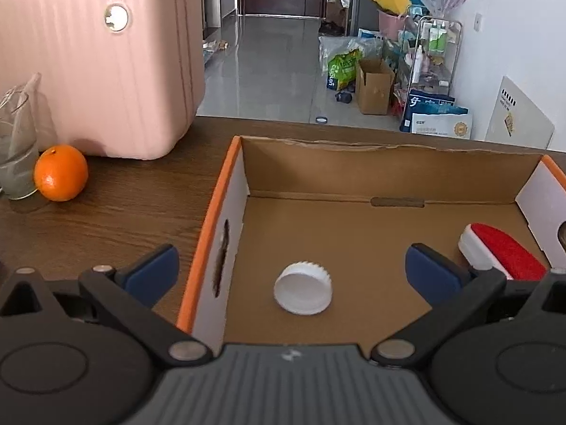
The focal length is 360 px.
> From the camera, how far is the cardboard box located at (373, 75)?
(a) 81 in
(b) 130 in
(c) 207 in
(a)
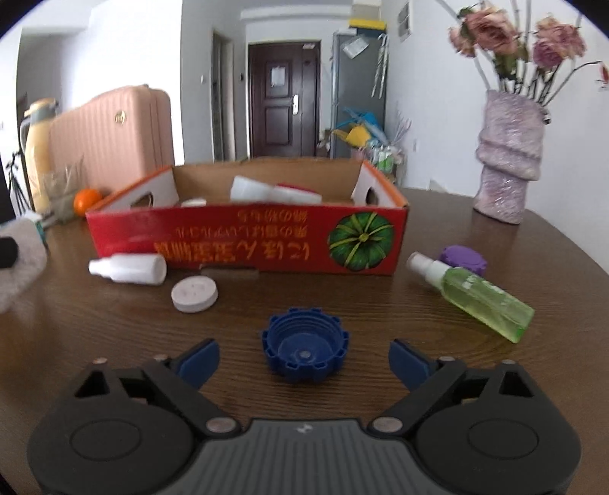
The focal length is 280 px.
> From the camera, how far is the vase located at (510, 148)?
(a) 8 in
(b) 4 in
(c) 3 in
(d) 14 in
(d)
